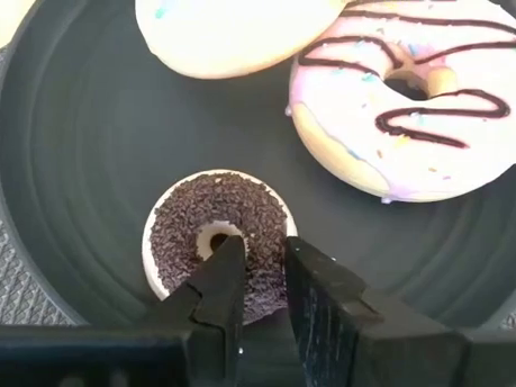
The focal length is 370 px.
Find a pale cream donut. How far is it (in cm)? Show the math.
Position in the image: (231, 27)
Endpoints: (144, 39), (314, 39)
Size in the image = 314 − 144 = 170 px
Actual size ≈ 5.7 cm
Distance = focal length × actual size / size in the image = 370 × 5.7 / 170 = 12.4 cm
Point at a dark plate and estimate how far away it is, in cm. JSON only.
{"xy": [73, 169], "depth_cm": 13.9}
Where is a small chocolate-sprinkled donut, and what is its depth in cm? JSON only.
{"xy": [209, 219], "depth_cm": 11.0}
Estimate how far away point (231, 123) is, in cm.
14.9
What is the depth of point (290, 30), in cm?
11.4
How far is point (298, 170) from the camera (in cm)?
14.2
